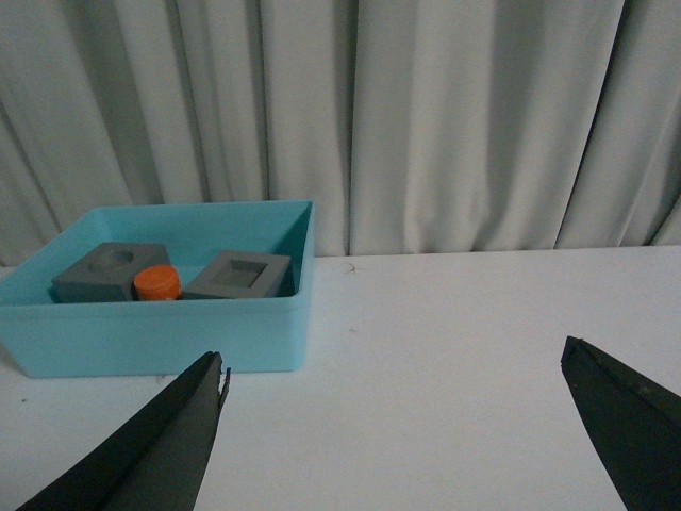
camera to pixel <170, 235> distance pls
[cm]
That's 61.1 cm.

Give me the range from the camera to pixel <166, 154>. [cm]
Estimated at 55.8 cm.

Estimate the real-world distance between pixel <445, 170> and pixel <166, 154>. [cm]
It's about 37.8 cm.

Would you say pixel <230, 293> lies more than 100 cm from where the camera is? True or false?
False

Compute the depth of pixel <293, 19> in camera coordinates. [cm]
The depth is 47.4 cm.

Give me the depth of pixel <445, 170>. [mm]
Pixel <445, 170> sits about 591 mm away.

